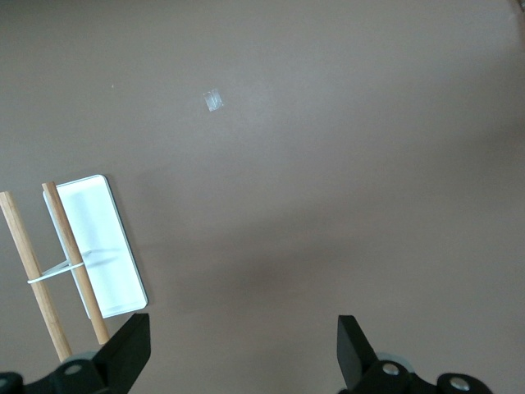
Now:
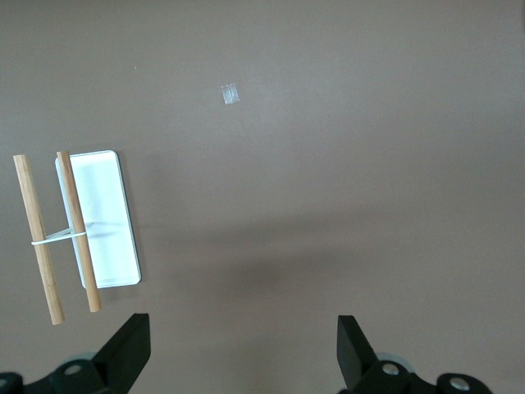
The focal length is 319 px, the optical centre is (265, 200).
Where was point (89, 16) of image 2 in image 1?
[58, 40]
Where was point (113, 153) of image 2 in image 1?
[101, 176]
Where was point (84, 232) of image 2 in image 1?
[81, 263]
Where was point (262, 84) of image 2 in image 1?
[245, 85]
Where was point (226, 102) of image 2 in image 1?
[211, 109]
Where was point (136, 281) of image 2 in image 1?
[143, 306]
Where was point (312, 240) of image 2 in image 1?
[318, 238]
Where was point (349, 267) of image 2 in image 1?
[359, 259]
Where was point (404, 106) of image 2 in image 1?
[392, 88]
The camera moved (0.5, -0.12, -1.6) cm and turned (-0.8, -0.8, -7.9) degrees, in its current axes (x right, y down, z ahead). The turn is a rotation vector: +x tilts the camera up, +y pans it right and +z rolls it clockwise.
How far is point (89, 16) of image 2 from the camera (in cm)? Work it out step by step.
Same point in image 1: (58, 40)
Lens distortion: small
Corrected for the turn = (58, 40) rotated by (0.8, 0.8, 7.9) degrees = (87, 9)
Parallax in y = 9 - 16 = -7 px, too small to triangulate
Depth by eye ≈ 51.0 cm
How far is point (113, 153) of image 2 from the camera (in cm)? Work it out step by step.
Same point in image 1: (101, 176)
Lens distortion: small
Corrected for the turn = (101, 176) rotated by (0.8, 0.8, 7.9) degrees = (111, 150)
Parallax in y = 150 - 153 = -3 px, too small to triangulate
Depth by eye ≈ 54.0 cm
